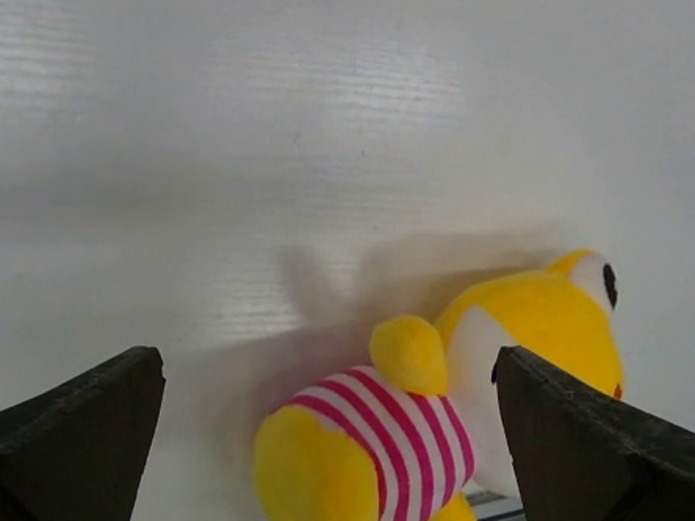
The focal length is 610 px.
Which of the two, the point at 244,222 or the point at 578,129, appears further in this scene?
the point at 578,129

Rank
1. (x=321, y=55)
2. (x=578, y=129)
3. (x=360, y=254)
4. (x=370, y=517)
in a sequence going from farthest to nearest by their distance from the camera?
(x=578, y=129) > (x=360, y=254) > (x=321, y=55) > (x=370, y=517)

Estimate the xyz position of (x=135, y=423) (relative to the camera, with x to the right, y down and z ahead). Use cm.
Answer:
(-4.6, 3.5, 13.0)

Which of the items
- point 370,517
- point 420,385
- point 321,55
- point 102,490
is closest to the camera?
point 102,490

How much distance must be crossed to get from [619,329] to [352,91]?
225mm

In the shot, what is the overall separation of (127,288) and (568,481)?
193 millimetres

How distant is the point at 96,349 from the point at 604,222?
0.907 feet

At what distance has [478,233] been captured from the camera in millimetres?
314

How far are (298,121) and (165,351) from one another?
0.368ft

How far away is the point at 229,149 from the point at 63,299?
0.088 meters

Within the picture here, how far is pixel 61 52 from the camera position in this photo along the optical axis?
22.2 centimetres

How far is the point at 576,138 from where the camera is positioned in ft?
1.084

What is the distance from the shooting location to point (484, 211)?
31.3cm

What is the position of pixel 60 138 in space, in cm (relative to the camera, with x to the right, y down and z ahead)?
(-10.5, -4.5, 22.6)

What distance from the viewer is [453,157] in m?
0.299

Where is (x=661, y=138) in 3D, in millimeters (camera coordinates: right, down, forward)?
(183, -71, 357)

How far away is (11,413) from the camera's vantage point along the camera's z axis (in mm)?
99

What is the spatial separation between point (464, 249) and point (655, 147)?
142mm

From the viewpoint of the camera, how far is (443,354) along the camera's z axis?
0.804ft

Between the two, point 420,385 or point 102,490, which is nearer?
point 102,490

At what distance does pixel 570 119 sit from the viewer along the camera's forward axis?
0.326m

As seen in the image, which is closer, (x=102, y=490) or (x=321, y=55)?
(x=102, y=490)

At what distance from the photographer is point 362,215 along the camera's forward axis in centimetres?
28.4
